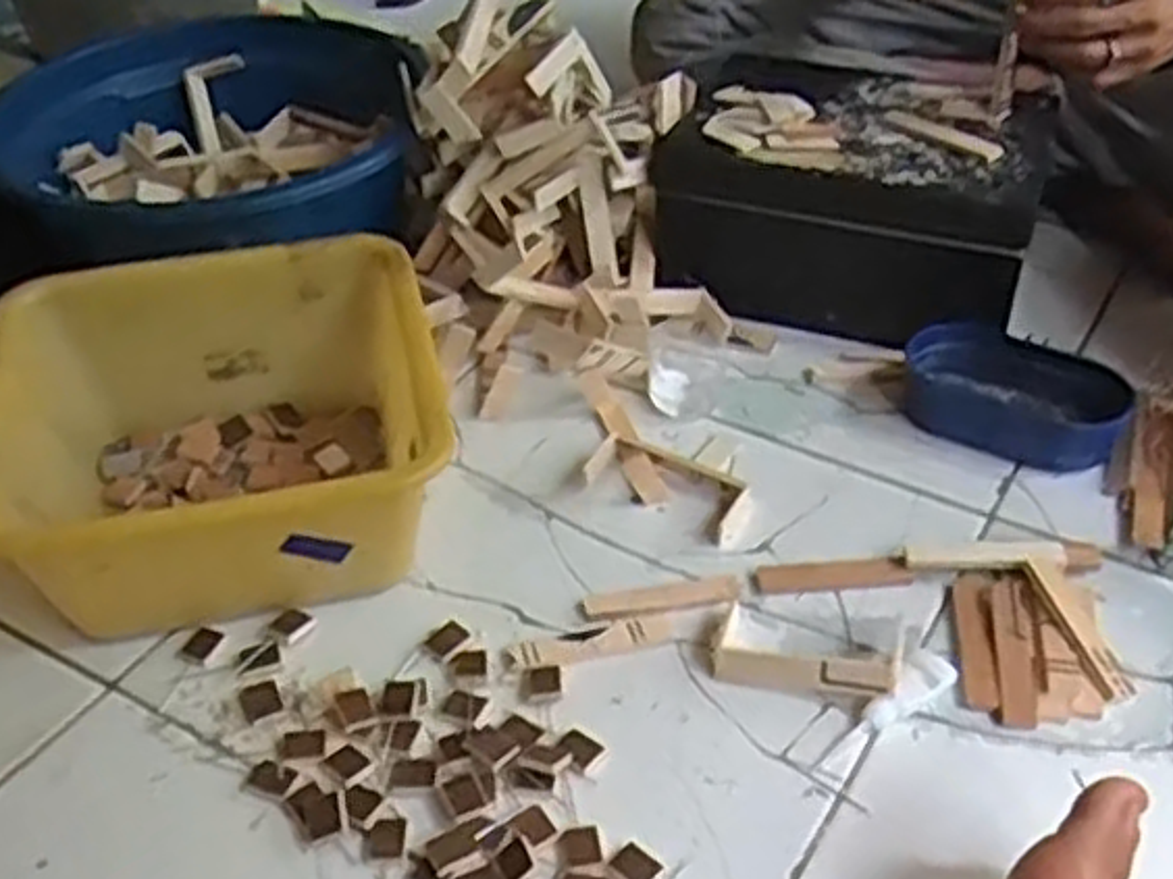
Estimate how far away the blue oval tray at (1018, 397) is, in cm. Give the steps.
Opposite edges: (904, 357), (1124, 433)
True size ≈ 16.3 cm
Size in the image = sqrt((1124 - 904)^2 + (433 - 357)^2) = 233 px
Focal length ≈ 1260 px
Distance from the camera = focal length * true size / size in the image = 1260 * 16.3 / 233 = 88.1 cm
